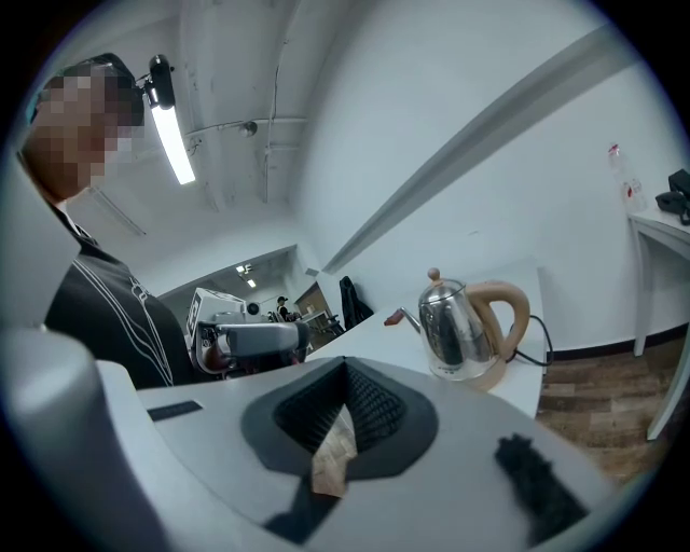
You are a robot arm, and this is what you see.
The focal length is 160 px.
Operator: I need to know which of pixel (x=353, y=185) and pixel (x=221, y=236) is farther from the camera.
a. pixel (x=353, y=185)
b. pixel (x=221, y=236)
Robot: b
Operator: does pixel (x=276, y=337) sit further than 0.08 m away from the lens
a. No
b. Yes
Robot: b
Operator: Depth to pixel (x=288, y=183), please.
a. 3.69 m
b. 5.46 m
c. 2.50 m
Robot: c
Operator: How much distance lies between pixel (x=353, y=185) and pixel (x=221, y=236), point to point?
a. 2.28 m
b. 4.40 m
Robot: a
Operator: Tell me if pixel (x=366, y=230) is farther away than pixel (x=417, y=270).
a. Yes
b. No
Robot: a
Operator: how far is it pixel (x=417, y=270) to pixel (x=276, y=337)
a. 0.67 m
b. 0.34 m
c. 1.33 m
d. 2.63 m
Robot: c
